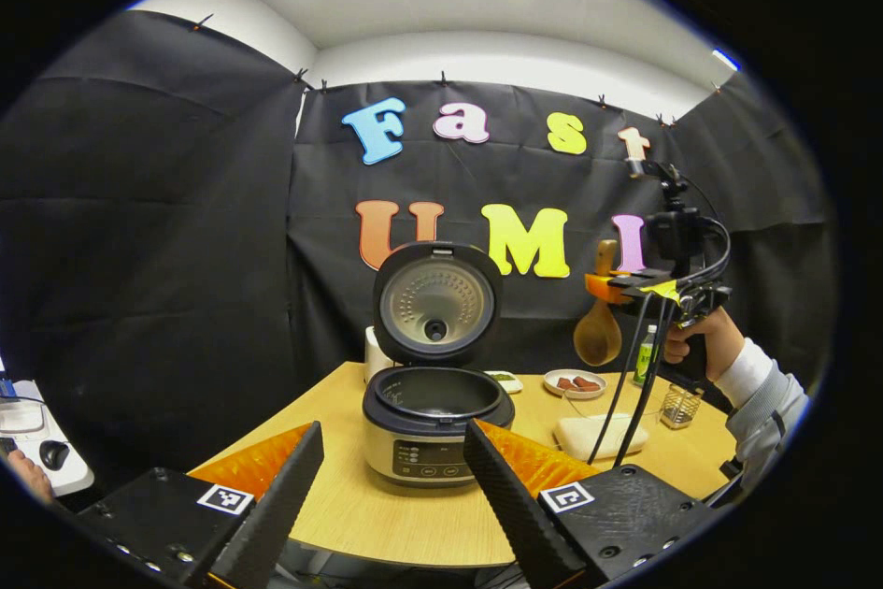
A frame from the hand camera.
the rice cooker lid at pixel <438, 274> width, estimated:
209mm.
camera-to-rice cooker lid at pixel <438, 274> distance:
476mm.
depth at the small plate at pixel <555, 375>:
818mm.
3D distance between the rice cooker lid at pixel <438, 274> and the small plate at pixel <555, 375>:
630mm.
